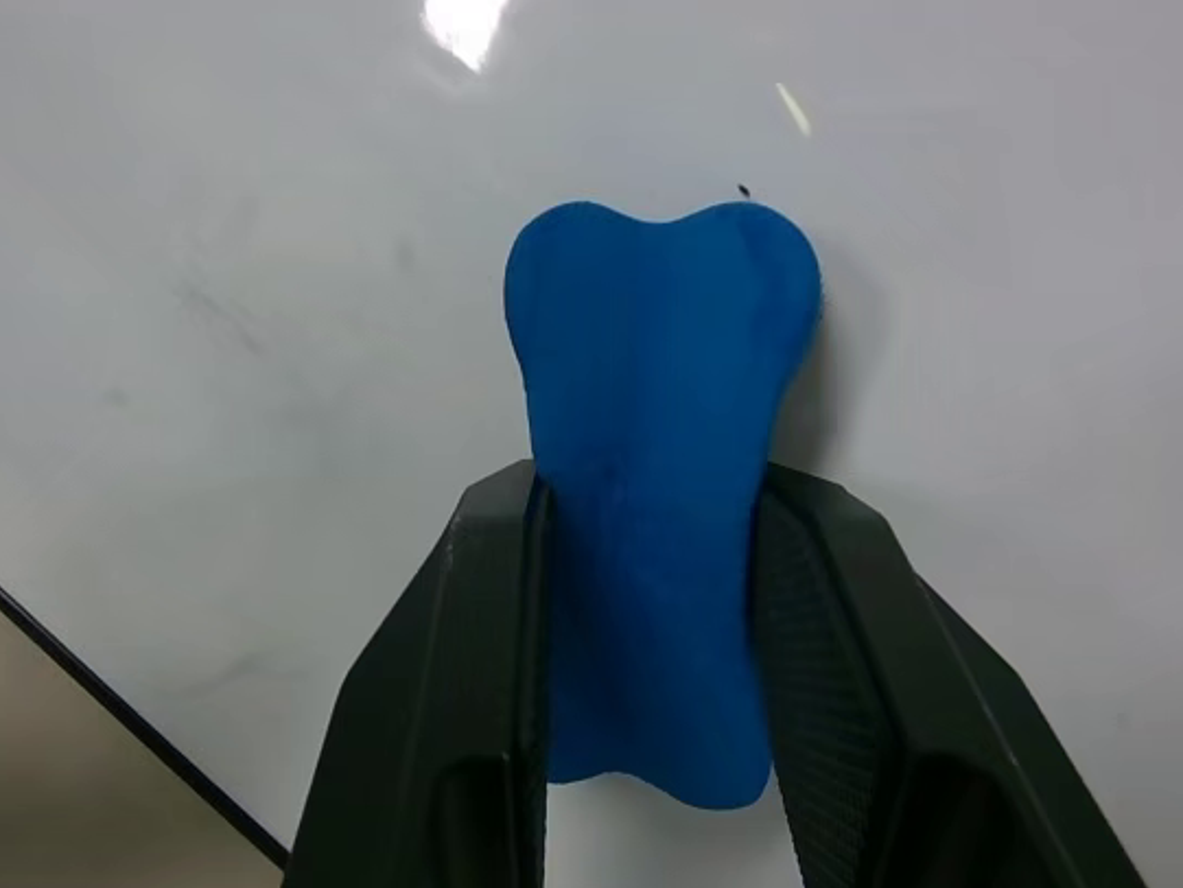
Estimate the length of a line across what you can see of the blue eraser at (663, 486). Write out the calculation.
Real span ≈ 5.9 cm
Opposite edges: (663, 224), (663, 788)
Span in pixels = 788 − 224 = 564 px
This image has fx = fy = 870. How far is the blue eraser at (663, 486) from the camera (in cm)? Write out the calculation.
Depth = focal length × real span / span in pixels = 870 × 5.9 / 564 = 9.1 cm
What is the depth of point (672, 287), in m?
0.09
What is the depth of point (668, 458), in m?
0.09
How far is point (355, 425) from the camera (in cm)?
12.2
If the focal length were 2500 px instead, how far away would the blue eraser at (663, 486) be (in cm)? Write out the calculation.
Depth = focal length × real span / span in pixels = 2500 × 5.9 / 564 = 26.2 cm
